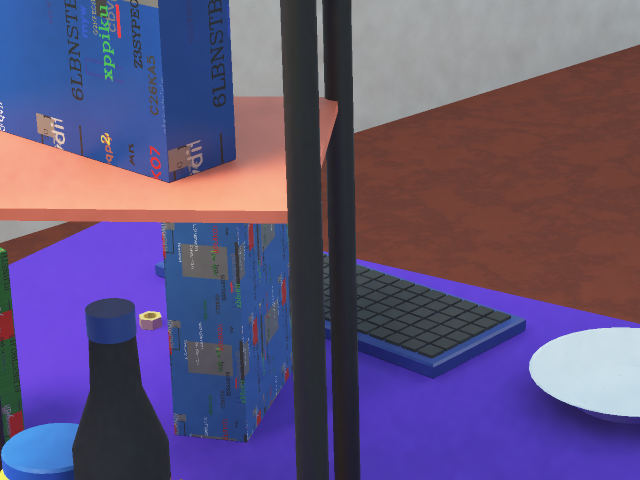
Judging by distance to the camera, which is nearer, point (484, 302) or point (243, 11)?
point (484, 302)

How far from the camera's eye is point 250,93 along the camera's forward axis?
465.0 cm

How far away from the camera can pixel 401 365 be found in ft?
4.890

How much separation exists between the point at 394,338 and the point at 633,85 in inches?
156.40

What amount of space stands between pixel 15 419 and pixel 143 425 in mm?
323

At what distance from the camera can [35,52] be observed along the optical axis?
3.404ft

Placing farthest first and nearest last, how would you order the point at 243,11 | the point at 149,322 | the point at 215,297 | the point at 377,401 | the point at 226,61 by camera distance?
the point at 243,11 > the point at 149,322 > the point at 377,401 > the point at 215,297 > the point at 226,61

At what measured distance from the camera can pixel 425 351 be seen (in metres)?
1.483

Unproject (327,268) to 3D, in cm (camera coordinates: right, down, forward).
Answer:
(0.7, 2.8, 166.3)

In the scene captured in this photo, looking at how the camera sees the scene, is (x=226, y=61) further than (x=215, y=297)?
No

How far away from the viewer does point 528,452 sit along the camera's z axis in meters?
1.345

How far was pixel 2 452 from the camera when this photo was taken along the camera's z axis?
1129 mm

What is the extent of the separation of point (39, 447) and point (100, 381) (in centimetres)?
12.0

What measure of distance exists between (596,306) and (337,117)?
271.2 centimetres

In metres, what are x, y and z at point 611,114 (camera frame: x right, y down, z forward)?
(0.860, -0.370, 5.063)

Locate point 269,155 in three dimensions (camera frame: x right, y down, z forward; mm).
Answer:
(-30, -51, 1029)

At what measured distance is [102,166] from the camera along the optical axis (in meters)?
1.018

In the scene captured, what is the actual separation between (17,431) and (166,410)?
13.8 cm

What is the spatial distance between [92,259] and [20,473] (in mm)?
652

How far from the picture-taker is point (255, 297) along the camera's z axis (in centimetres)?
136.4

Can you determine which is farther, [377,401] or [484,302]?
[484,302]

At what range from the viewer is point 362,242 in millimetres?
4160

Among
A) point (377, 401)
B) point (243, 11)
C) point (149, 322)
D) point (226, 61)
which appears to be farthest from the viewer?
point (243, 11)
